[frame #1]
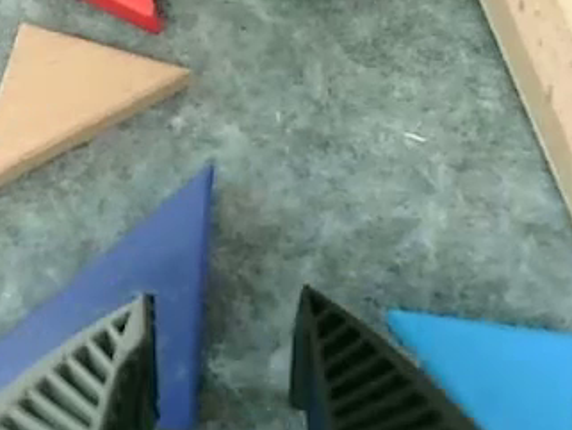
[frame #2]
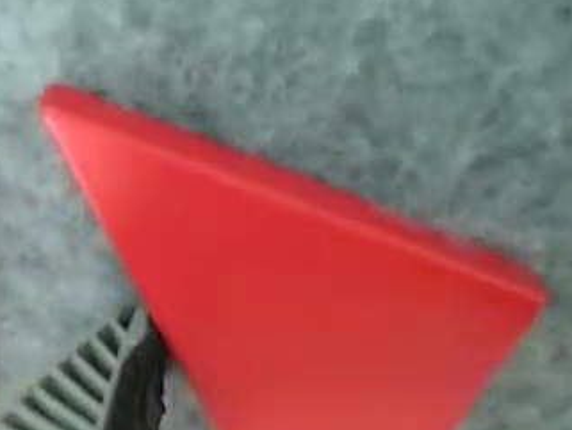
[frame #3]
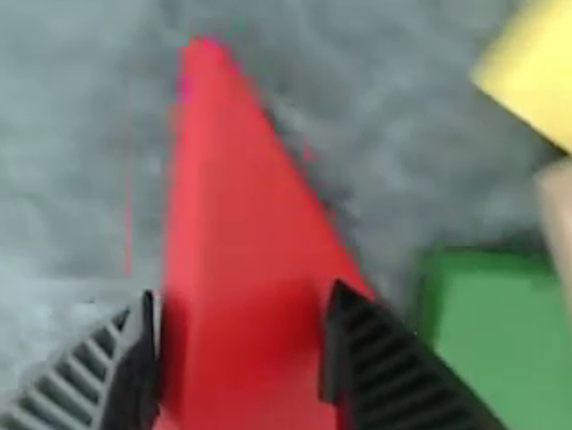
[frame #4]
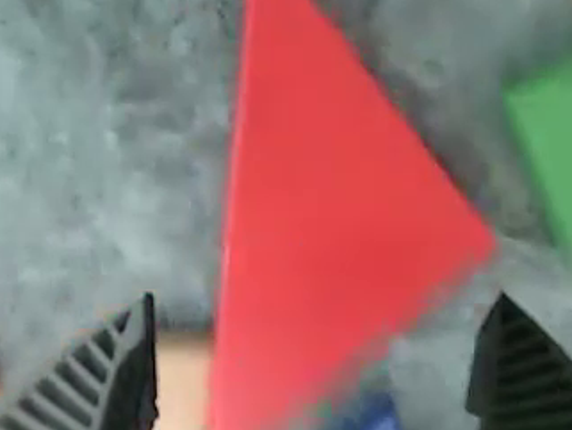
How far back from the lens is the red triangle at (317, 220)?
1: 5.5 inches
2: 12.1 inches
1
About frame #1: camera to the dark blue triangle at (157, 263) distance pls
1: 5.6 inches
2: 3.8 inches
1
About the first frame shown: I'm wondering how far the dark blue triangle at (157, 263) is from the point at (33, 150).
1.3 inches.
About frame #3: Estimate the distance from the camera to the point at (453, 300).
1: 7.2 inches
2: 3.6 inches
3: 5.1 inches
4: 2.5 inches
3
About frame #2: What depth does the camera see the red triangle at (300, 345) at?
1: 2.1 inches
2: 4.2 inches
2
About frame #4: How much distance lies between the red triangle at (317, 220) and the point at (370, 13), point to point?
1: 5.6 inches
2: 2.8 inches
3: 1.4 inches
3
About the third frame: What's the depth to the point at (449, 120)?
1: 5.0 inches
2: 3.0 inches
1
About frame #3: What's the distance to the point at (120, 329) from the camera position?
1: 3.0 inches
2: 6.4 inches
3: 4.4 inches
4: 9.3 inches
3
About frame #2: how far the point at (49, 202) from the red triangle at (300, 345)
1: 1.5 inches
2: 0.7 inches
1
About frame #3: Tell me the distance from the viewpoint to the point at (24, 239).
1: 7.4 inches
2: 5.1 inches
2
